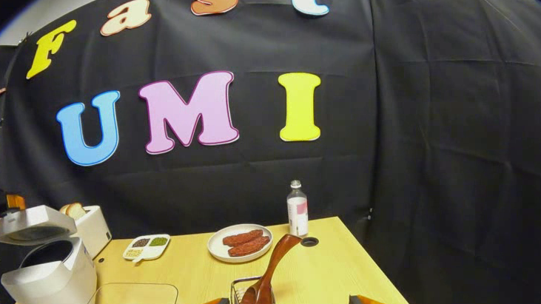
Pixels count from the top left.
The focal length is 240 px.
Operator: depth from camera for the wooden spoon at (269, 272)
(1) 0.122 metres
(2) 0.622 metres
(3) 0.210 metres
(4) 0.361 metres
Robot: (4)
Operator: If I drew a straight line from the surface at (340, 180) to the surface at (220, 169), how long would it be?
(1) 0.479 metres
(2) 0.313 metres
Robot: (1)
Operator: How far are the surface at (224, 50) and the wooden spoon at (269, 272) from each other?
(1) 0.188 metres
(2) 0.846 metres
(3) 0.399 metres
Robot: (2)
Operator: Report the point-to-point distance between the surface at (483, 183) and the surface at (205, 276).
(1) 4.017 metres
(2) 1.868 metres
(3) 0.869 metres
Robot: (3)
